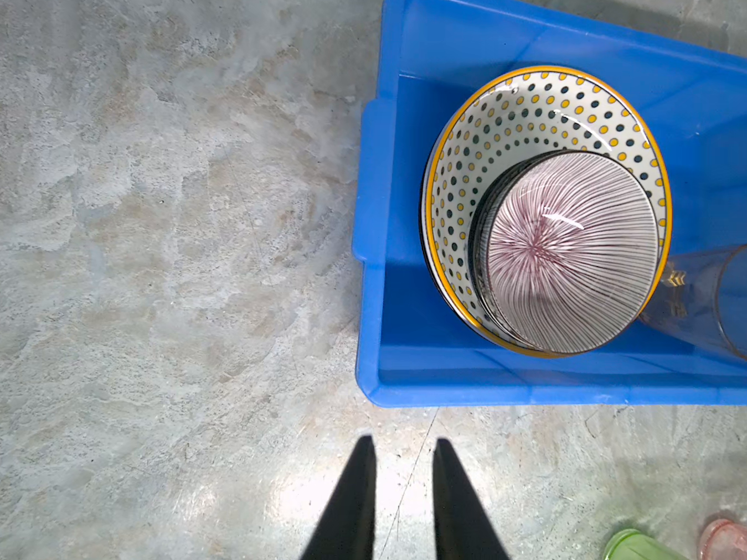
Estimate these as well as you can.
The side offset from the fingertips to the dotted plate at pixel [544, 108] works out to 11.9 centimetres to the right.
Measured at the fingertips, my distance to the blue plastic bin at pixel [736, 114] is 42.9 centimetres.
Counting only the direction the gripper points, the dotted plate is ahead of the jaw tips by 25.2 centimetres.
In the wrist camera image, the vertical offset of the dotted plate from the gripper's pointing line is 4.2 centimetres up.
